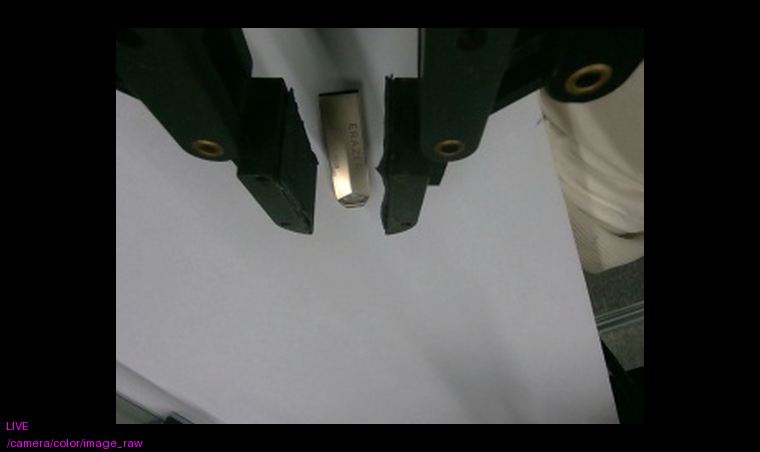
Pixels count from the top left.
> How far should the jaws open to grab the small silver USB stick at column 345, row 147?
1.3 centimeters
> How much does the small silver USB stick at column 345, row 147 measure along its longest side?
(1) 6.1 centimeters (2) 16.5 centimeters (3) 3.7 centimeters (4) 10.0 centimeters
3
